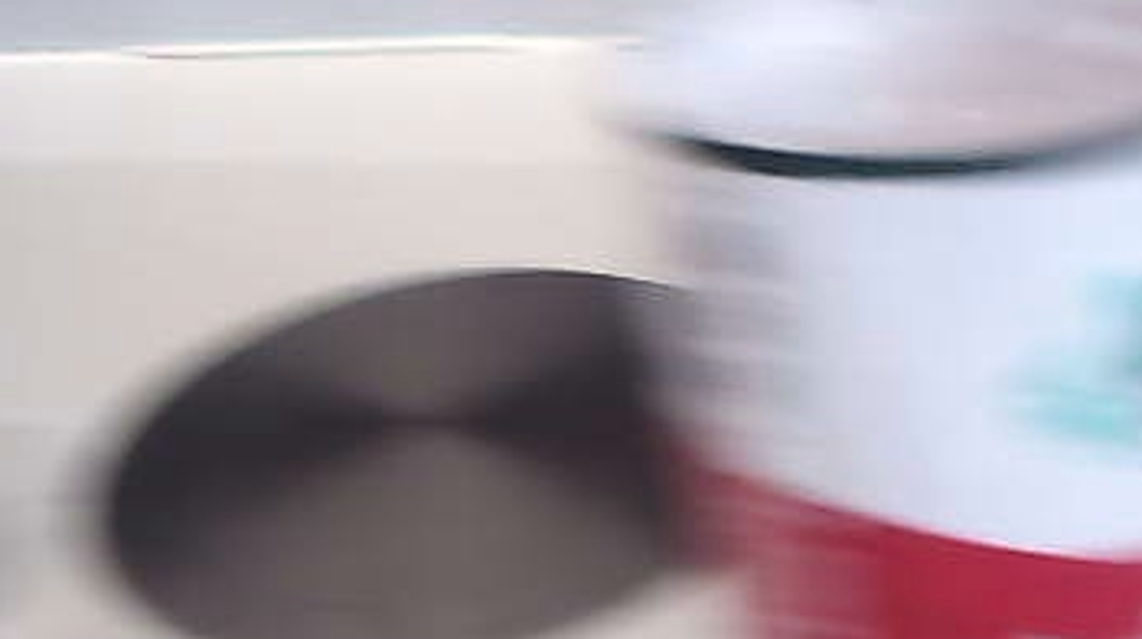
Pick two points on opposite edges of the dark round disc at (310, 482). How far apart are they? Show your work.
Physical span ~ 12.7 cm
Edges: (113, 503), (655, 448)
Apparent span = sqrt((655 - 113)**2 + (503 - 448)**2) = 545 px
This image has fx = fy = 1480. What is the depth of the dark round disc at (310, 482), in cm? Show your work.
Distance = focal length * physical span / apparent span = 1480 * 12.7 / 545 = 34.5 cm
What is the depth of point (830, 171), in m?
0.13
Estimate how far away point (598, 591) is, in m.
0.29
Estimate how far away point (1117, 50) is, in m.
0.13
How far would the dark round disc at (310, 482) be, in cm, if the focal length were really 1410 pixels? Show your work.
Distance = focal length * physical span / apparent span = 1410 * 12.7 / 545 = 32.9 cm
